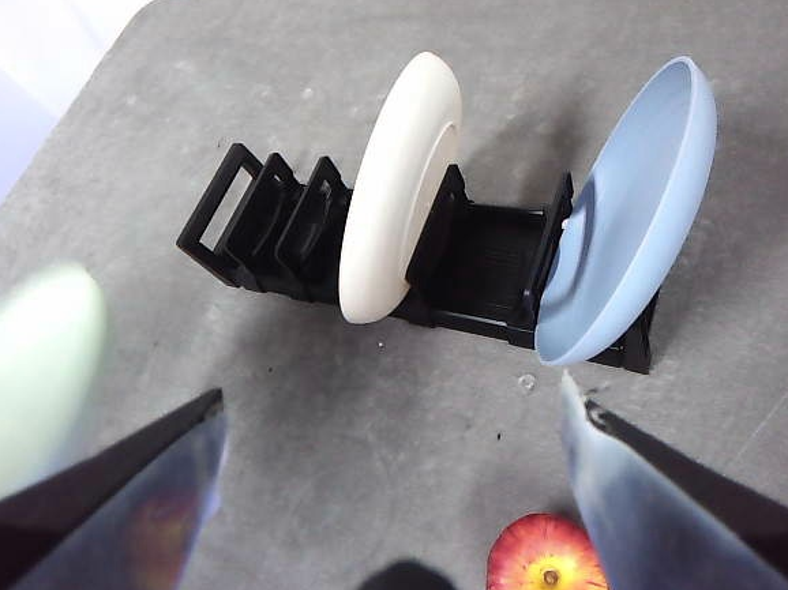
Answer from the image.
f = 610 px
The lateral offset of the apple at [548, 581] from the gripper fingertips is 8.1 cm to the right.
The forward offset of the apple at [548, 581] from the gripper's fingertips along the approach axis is 13.7 cm.
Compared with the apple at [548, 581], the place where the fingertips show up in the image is higher.
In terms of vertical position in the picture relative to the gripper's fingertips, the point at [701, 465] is further down.
